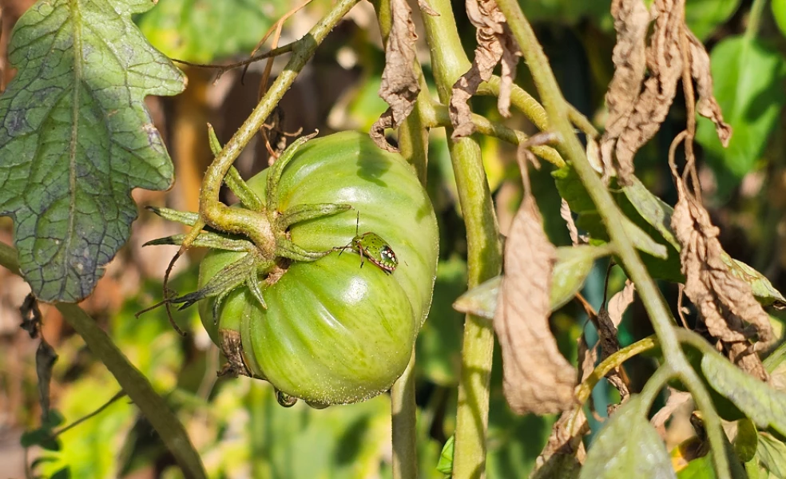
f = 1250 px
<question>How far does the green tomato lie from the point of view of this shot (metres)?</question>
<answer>0.328 m</answer>
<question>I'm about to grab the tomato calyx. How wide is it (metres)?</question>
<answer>0.060 m</answer>
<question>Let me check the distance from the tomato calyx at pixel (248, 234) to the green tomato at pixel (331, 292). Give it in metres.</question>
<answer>0.030 m</answer>
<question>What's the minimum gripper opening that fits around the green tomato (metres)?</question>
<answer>0.069 m</answer>
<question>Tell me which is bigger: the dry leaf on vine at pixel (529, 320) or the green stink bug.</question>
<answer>The dry leaf on vine</answer>
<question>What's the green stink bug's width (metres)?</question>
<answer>0.009 m</answer>
